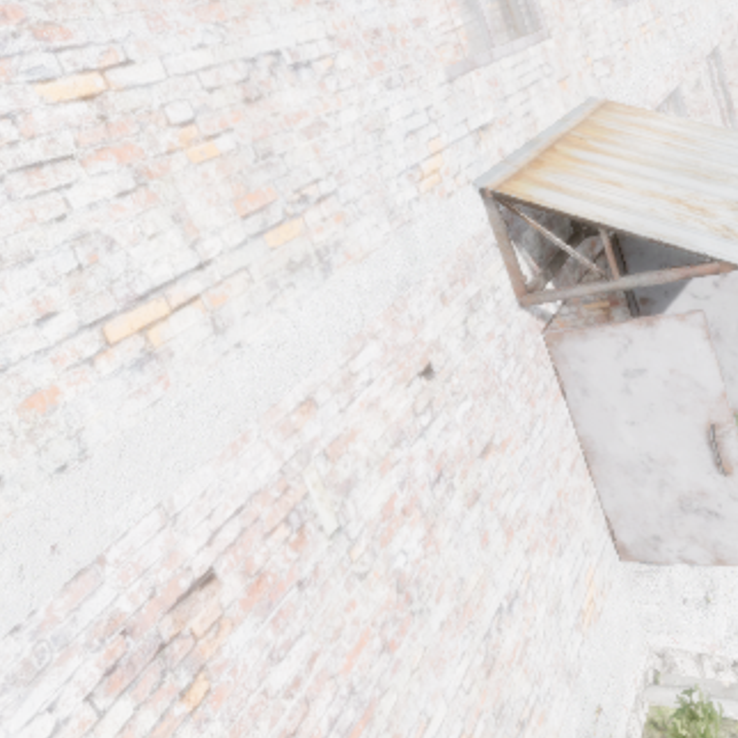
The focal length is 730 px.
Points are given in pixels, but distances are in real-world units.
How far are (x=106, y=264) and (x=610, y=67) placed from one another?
6451 mm

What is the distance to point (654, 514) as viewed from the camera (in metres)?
5.97

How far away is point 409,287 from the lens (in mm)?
4276

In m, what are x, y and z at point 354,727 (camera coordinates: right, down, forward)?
(-0.07, 1.64, 3.54)

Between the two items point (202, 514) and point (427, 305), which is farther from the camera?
point (427, 305)

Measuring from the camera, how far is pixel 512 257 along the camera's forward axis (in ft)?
17.2

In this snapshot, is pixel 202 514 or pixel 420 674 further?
pixel 420 674

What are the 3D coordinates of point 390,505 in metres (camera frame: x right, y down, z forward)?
(0.12, 0.70, 3.93)

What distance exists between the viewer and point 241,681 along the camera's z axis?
3.04 meters

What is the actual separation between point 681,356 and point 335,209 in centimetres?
287

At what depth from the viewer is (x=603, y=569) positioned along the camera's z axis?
6.07 meters

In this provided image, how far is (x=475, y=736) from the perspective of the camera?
4327 millimetres

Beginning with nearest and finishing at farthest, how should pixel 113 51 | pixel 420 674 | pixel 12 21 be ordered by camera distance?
pixel 12 21 < pixel 113 51 < pixel 420 674

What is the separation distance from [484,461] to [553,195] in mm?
1879

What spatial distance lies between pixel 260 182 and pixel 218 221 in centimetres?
35

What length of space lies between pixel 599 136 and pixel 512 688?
14.5 feet

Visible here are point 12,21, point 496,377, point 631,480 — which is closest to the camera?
point 12,21

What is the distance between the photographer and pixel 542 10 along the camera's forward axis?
6787mm

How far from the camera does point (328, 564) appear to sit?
3.51 meters

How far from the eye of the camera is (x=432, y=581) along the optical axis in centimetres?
415

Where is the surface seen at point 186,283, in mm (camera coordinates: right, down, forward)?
(-746, -363, 2996)

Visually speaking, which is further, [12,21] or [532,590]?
[532,590]

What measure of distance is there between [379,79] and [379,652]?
3164 millimetres
